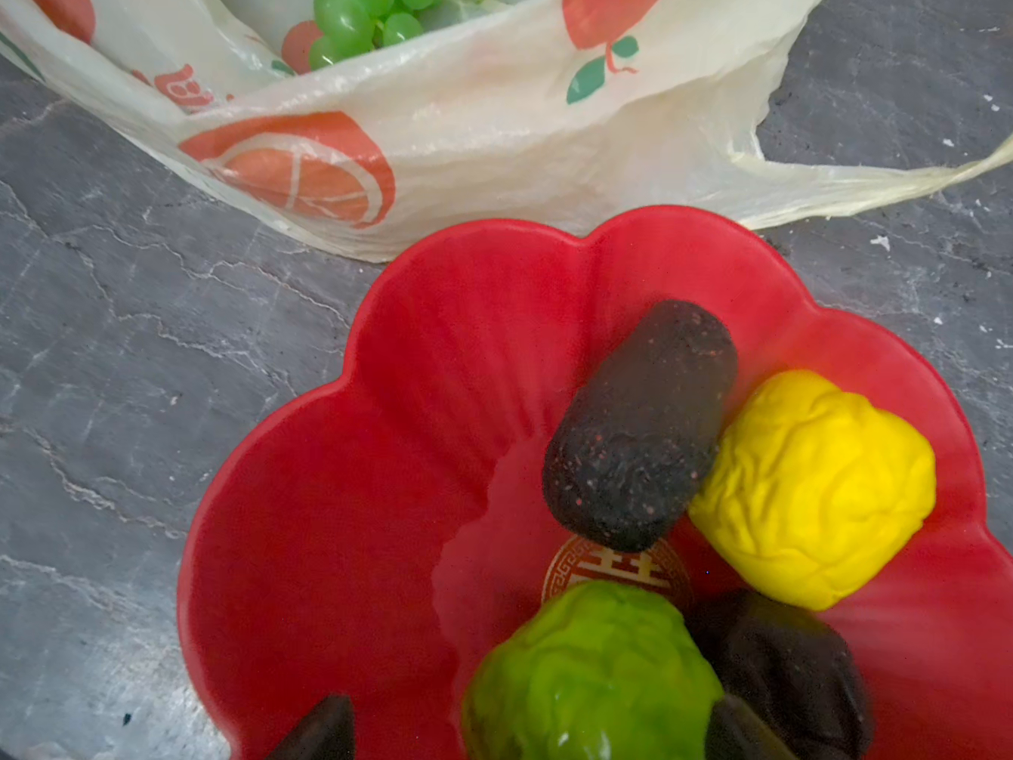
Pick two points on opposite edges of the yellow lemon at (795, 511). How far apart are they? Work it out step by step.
Physical size: about 6.1 cm
Opposite edges: (745, 579), (875, 407)
Apparent size = sqrt((875 - 745)^2 + (579 - 407)^2) = 216 px
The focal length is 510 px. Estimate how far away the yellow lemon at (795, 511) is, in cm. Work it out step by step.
Distance = focal length * physical size / apparent size = 510 * 6.1 / 216 = 14.4 cm
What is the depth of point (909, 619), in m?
0.182
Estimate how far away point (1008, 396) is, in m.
0.252
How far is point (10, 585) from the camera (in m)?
0.160
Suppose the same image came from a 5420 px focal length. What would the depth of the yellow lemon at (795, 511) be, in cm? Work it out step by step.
Distance = focal length * physical size / apparent size = 5420 * 6.1 / 216 = 153.1 cm
